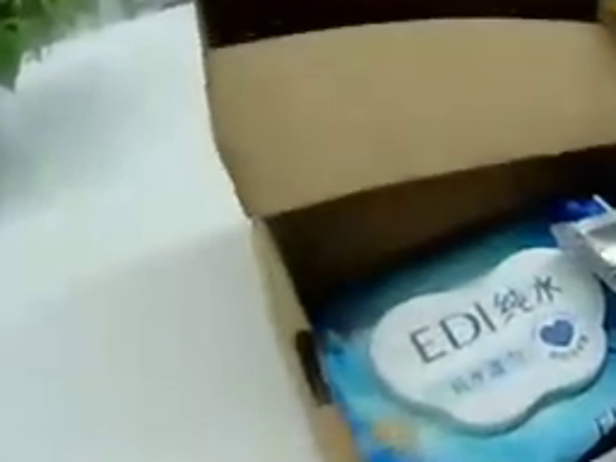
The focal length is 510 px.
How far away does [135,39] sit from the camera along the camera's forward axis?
0.806 meters

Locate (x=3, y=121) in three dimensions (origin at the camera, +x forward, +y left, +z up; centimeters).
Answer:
(49.4, 34.8, 13.3)

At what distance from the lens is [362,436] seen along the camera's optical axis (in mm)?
180

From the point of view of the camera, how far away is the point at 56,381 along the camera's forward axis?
26.1cm

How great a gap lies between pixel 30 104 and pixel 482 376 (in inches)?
27.67

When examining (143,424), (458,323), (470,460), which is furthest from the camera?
(143,424)

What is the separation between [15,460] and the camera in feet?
0.724

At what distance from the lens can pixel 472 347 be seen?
0.199 metres

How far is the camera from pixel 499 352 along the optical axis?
0.195m

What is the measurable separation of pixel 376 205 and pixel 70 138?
1.417 feet

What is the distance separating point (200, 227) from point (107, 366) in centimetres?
12.4

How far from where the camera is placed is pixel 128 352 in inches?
10.71

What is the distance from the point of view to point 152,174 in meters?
0.423

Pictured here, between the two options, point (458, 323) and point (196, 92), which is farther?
point (196, 92)

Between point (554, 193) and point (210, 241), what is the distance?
0.218 metres

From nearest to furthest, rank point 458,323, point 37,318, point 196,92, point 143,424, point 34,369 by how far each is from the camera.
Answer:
1. point 458,323
2. point 143,424
3. point 34,369
4. point 37,318
5. point 196,92

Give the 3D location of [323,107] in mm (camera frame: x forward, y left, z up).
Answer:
(231, -6, 58)

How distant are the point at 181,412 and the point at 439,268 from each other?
14.5cm

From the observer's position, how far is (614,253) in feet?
0.648

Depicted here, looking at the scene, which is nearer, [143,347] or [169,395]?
[169,395]

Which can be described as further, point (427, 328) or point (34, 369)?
point (34, 369)

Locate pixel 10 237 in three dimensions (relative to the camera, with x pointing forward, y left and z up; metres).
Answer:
(0.383, 0.256, 0.004)

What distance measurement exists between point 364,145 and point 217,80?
0.080 meters
